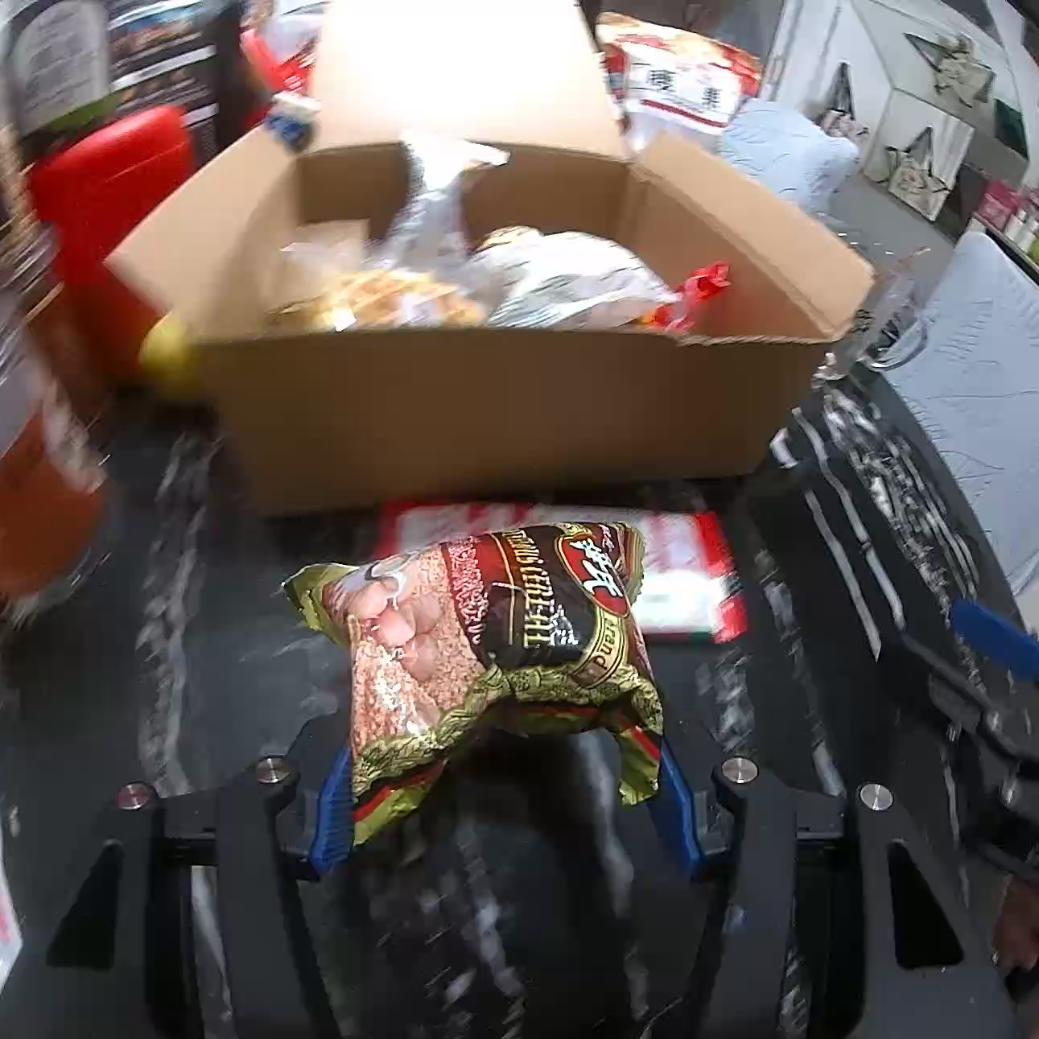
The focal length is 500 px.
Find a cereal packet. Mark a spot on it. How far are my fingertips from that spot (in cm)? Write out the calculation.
Where the fingertips would meet: pixel (499, 673), depth ≈ 13.1 cm
Cereal packet: pixel (513, 630), depth ≈ 10.1 cm
Ahead = object depth - fingertip depth = 10.1 - 13.1 = -3.0 cm
Right of the fingertips ≈ 0.3 cm
Down from the fingertips ≈ -1.7 cm
Straight-line distance = √(ahead² + right² + down²) = √((-3.0)² + 0.3² + (-1.7)²) = 3.5 cm
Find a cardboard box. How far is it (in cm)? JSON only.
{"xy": [356, 415], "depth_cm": 14.5}
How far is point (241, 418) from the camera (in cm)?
13.8
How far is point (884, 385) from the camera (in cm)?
32.1
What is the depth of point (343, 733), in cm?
9.0
